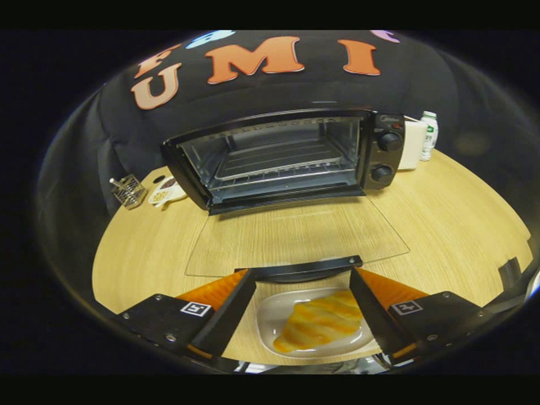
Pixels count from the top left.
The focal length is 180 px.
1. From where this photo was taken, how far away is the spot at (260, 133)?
19.7 inches
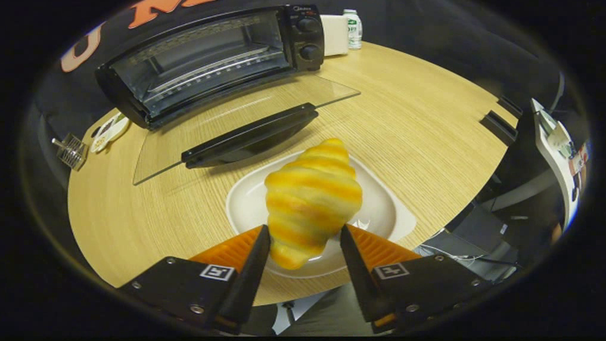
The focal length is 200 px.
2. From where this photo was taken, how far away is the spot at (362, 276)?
3.3 inches
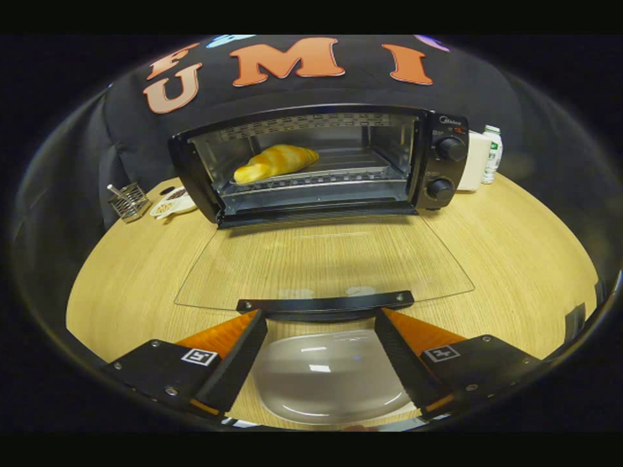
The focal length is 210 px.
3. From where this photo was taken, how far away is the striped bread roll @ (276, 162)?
11.8 inches
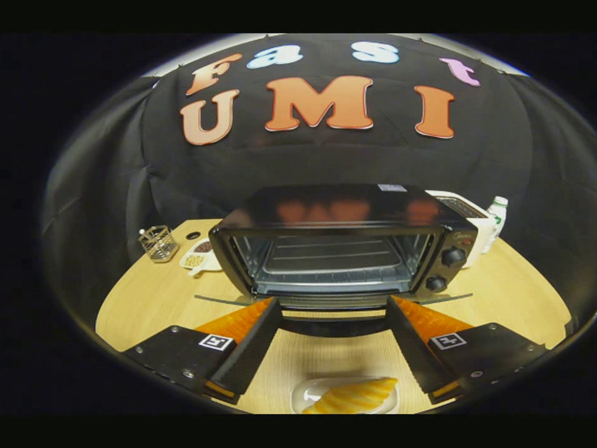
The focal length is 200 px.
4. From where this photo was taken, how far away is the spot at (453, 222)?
8.7 inches
